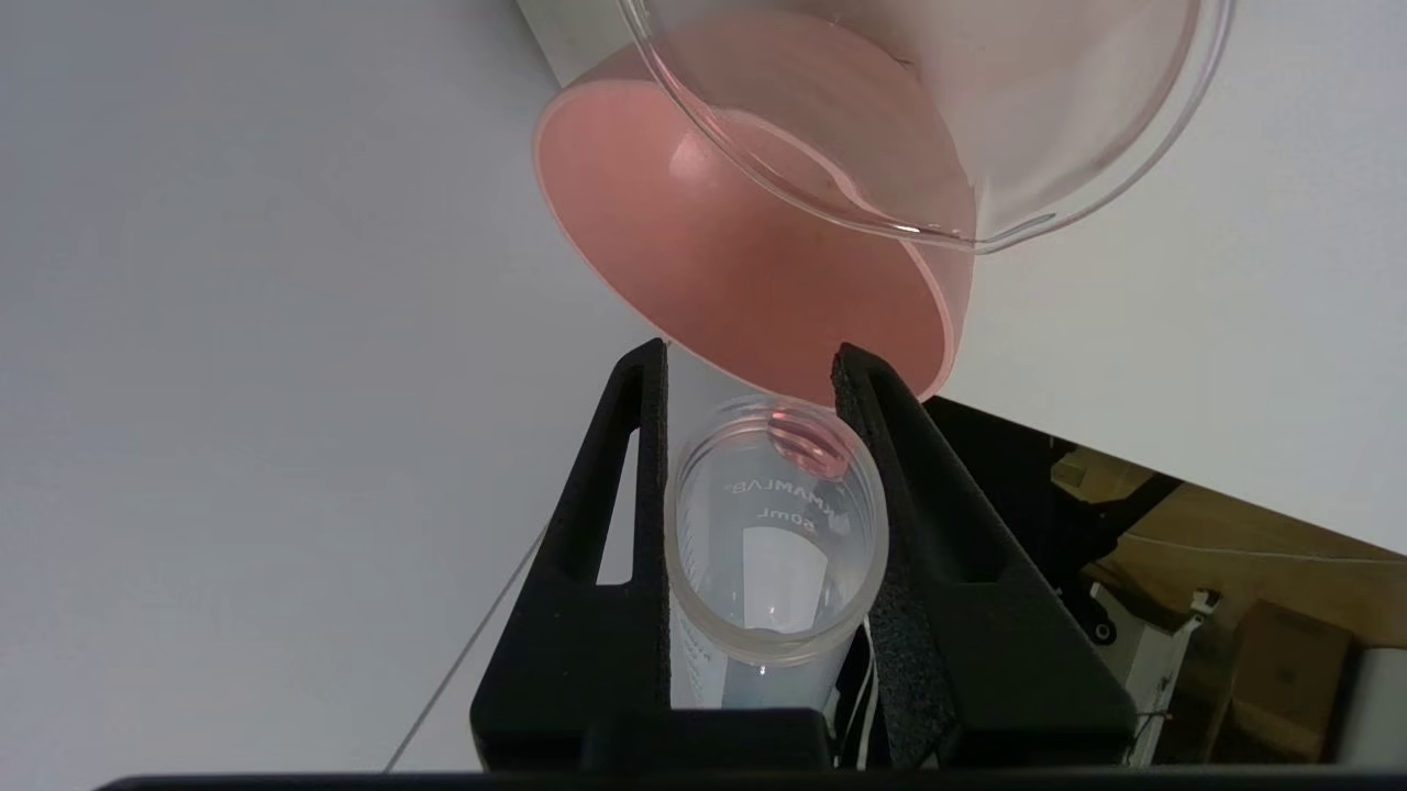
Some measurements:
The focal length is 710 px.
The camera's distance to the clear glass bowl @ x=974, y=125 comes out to 232 millimetres.
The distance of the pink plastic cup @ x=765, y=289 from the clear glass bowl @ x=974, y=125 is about 100 millimetres.
